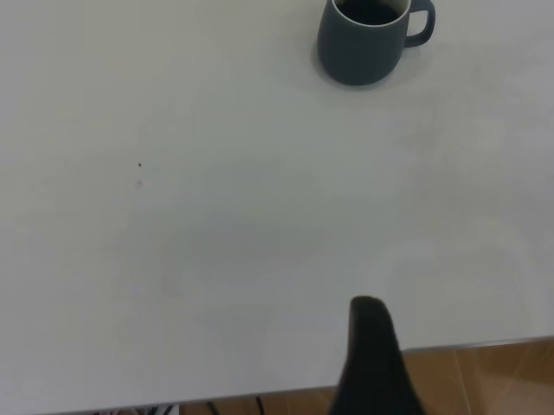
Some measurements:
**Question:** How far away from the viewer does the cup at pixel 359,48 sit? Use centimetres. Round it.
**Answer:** 52

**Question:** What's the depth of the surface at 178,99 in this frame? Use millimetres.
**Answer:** 583

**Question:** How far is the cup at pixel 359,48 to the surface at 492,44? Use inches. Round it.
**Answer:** 8

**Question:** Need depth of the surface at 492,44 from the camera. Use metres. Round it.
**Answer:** 0.62

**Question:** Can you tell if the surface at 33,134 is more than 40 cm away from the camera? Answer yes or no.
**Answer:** Yes.

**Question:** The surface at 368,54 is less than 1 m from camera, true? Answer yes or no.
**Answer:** Yes.

